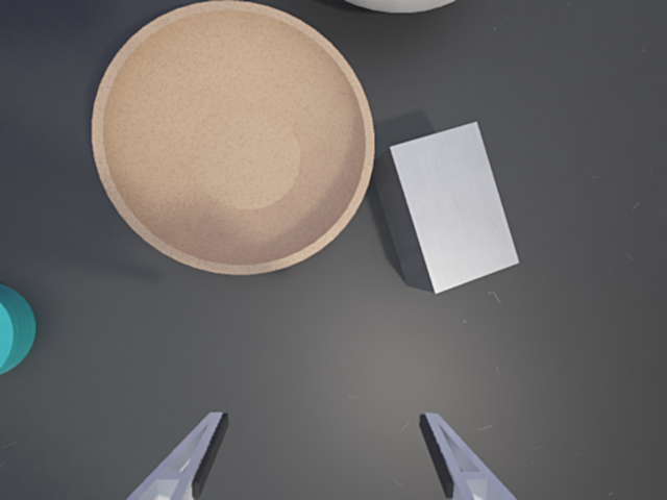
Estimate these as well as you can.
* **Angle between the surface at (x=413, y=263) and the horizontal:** 90 degrees
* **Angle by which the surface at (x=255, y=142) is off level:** 0 degrees
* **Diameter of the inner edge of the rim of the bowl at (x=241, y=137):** 5.2 inches
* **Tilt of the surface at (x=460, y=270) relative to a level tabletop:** 0 degrees
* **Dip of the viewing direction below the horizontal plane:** 80 degrees
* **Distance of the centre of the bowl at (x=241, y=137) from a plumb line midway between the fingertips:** 4.9 inches
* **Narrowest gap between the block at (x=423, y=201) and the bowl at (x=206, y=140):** 0.4 inches
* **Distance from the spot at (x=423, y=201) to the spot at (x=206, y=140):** 5.3 inches
